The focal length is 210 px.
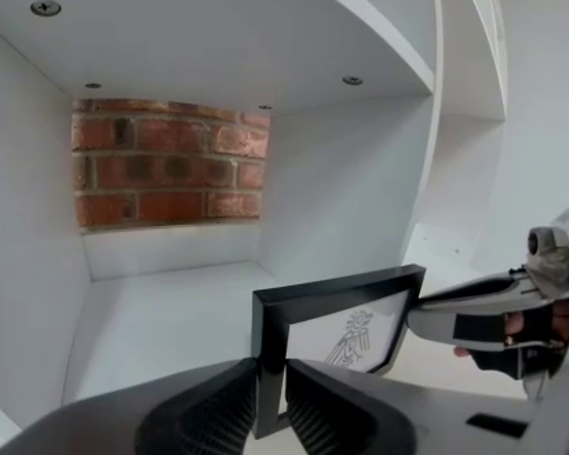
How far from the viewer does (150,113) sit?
27.5 cm

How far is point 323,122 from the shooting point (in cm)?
21.1

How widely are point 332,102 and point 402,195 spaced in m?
0.116

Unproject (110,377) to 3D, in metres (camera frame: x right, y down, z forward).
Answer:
(-0.134, 0.112, 0.104)

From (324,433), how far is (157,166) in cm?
37.8

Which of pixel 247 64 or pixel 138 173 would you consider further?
pixel 138 173

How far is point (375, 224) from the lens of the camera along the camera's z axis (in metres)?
0.167

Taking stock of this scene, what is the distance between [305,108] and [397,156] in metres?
0.127

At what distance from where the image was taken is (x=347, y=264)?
0.626 feet

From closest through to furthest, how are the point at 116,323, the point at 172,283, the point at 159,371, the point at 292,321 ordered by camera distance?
the point at 292,321 → the point at 159,371 → the point at 116,323 → the point at 172,283

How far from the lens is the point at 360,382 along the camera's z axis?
0.066m

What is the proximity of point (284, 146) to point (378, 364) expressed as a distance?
26.5 cm

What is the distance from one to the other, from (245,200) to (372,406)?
394 mm

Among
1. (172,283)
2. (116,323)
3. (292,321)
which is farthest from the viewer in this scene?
(172,283)

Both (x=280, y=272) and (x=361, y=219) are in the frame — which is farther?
(x=280, y=272)

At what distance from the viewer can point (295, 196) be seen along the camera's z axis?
25.4 centimetres

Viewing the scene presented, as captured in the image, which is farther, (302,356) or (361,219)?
(361,219)

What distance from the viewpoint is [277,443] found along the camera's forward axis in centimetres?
9.7

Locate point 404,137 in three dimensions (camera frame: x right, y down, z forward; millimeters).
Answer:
(90, -70, 143)

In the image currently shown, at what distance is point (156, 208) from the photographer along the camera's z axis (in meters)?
0.317

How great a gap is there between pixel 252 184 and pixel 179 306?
277 mm

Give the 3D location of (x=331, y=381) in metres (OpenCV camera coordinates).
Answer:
(0.020, 0.061, 0.070)

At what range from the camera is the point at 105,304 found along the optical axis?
17.8 centimetres
